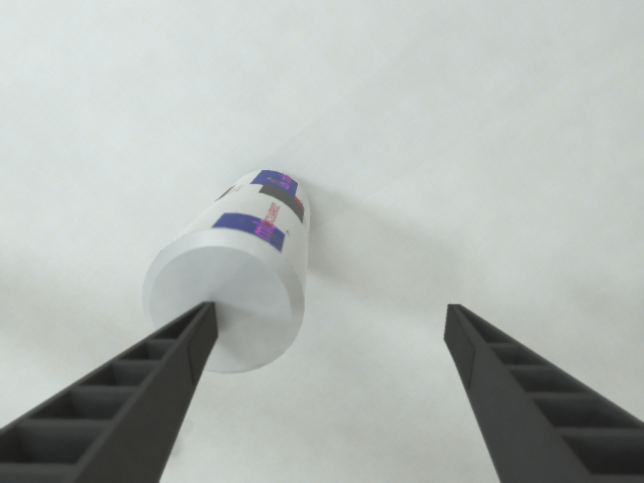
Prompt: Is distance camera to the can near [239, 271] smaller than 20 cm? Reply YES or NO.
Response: YES

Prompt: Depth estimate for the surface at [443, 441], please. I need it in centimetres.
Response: 31.5

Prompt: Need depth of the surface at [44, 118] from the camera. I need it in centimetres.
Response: 23.3

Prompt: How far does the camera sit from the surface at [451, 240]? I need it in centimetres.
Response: 26.1

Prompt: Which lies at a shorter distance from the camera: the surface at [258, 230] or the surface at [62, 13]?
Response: surface at [258, 230]

